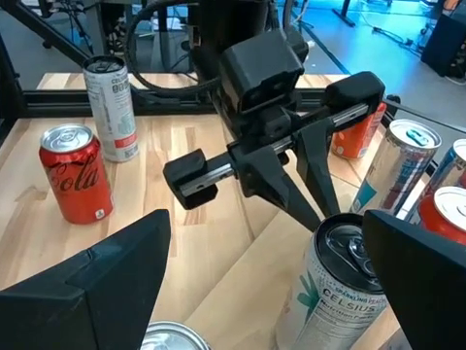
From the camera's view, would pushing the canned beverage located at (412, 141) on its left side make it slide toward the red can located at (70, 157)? no
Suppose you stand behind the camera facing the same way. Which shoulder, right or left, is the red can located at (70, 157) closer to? left
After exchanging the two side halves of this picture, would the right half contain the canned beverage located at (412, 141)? no
